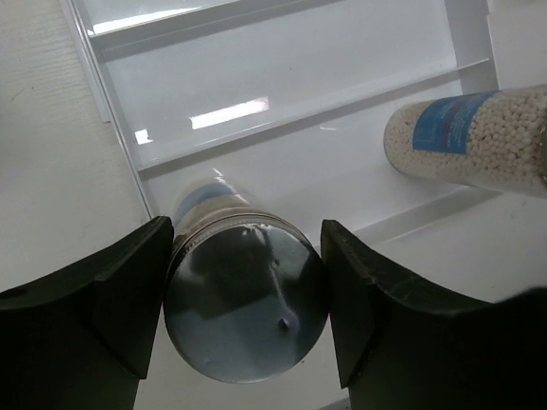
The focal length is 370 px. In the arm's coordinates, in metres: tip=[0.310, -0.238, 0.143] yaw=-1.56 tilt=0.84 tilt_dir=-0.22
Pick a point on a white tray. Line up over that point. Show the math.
White tray: at (257, 69)
Where the gripper would land: (245, 227)
Offset right in the picture ≈ 0.033 m
Offset up in the picture ≈ 0.090 m
Picture right, in the arm's axes = (cos(yaw), sin(yaw)) = (cos(-1.56), sin(-1.56)) = (0.011, -1.000)
Picture up, in the arm's axes = (-sin(yaw), cos(yaw)) = (1.000, 0.011)
Move = offset right × picture right + offset up × picture up = 0.033 × (0.011, -1.000) + 0.090 × (1.000, 0.011) = (0.090, -0.032) m
New position = tip + move = (0.310, -0.238) + (0.090, -0.032) = (0.400, -0.270) m
Distance to move = √(0.090² + (-0.032)²) = 0.096 m
Lined up to begin with (within 0.02 m)? 0.096 ≥ 0.02, so no
